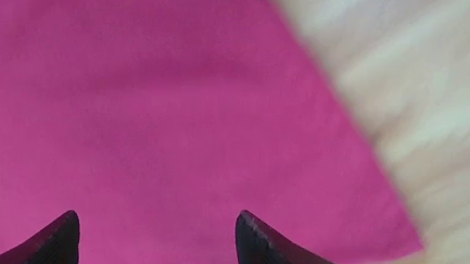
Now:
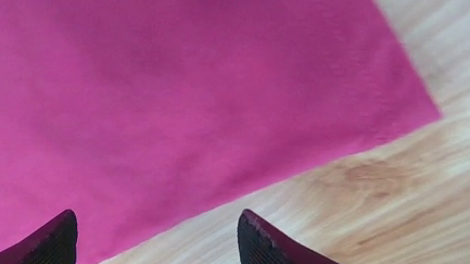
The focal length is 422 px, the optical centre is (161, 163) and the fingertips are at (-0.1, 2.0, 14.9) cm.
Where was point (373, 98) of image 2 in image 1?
[365, 218]
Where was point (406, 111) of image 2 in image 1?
[392, 234]
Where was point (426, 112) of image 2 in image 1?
[409, 239]
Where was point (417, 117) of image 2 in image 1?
[402, 243]
